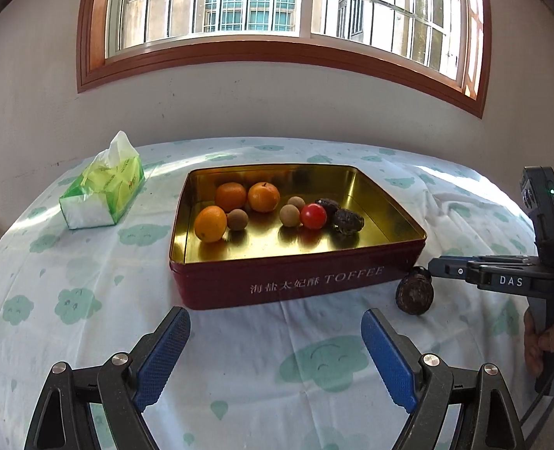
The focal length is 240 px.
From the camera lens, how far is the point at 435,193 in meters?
0.400

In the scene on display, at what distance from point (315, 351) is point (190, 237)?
0.582 feet

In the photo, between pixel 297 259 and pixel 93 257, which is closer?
pixel 297 259

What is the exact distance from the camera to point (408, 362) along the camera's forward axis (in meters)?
0.064

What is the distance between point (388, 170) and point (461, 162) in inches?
25.35

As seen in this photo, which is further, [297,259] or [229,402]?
[297,259]

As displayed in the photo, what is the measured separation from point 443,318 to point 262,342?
17.5 cm

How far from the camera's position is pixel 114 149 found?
0.267 meters

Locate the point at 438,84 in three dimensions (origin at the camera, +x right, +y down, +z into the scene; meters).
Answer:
(0.578, -0.520, 0.603)

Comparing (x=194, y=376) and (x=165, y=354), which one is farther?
(x=194, y=376)

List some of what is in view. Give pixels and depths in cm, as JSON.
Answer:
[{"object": "dark red tin", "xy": [297, 280], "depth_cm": 18.3}, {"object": "red tomato", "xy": [313, 216], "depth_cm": 26.9}, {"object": "green tissue pack", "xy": [103, 194], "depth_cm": 24.4}]

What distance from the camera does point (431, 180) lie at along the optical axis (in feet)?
1.595

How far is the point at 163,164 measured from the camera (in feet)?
1.440

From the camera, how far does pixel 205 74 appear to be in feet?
1.895

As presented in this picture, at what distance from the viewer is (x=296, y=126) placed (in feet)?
2.278

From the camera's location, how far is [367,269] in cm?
19.5

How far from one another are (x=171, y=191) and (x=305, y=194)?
20.7cm

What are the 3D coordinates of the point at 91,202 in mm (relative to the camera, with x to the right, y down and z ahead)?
(-241, -34, 241)
